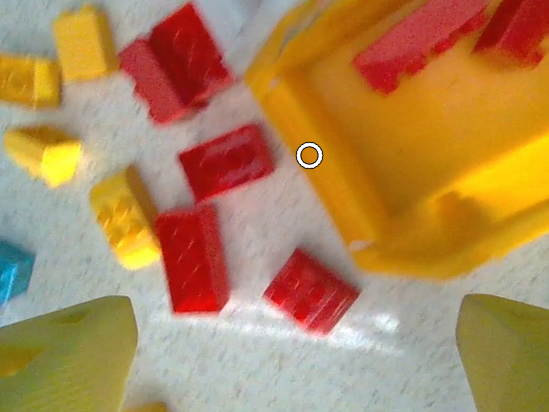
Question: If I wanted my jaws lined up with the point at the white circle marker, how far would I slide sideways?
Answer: right 0.8 centimeters

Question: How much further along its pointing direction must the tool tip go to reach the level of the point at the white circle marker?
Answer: about 11.8 centimeters

